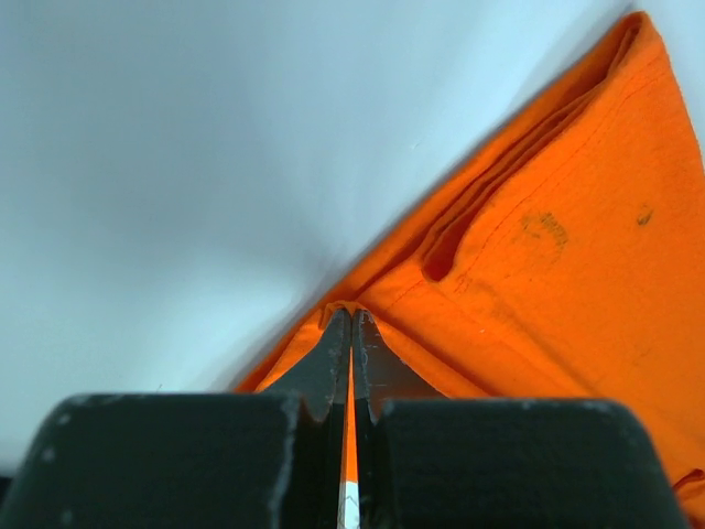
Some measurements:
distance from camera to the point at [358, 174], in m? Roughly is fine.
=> From the lens, the point at [358, 174] is about 0.14 meters away.
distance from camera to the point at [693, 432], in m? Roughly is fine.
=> From the lens, the point at [693, 432] is about 0.32 meters away.
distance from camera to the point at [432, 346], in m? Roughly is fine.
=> From the lens, the point at [432, 346] is about 0.19 meters away.
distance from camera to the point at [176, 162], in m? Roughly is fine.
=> From the lens, the point at [176, 162] is about 0.12 meters away.
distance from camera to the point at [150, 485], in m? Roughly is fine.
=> From the lens, the point at [150, 485] is about 0.03 meters away.
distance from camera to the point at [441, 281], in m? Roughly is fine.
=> From the lens, the point at [441, 281] is about 0.15 meters away.
